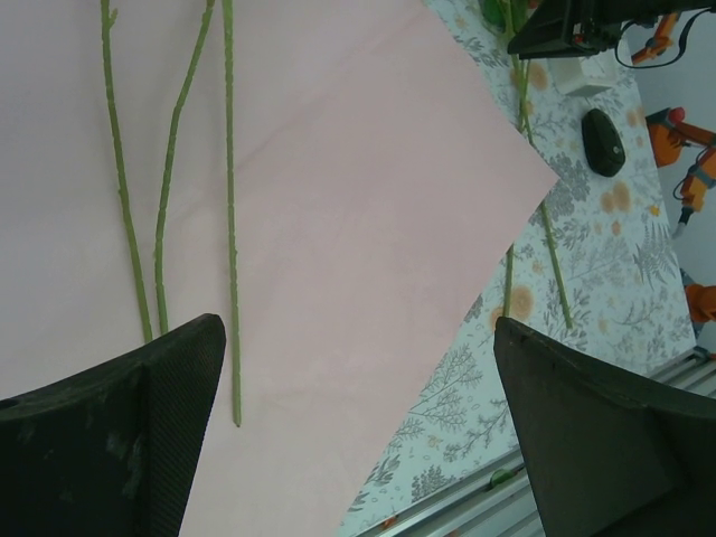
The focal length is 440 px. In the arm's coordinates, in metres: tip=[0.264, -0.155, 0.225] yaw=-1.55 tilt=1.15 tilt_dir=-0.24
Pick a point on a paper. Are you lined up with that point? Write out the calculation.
Paper: pixel (388, 184)
Going straight down, the gripper lands at: (220, 345)
Offset right in the image ≈ 0.148 m
Offset up in the image ≈ 0.158 m
Image right, in the arm's axes = (cos(yaw), sin(yaw)) = (cos(-1.55), sin(-1.55)) = (0.021, -1.000)
Image up, in the arm's axes = (-sin(yaw), cos(yaw)) = (1.000, 0.021)
Move = offset right · image right + offset up · image up = 0.148 · (0.021, -1.000) + 0.158 · (1.000, 0.021) = (0.161, -0.145) m
Goal = tip + move = (0.264, -0.155) + (0.161, -0.145) = (0.425, -0.300) m
Length of the move = √(0.161² + (-0.145)²) = 0.217 m
Lined up (within 0.02 m)? 0.217 ≥ 0.02, so no
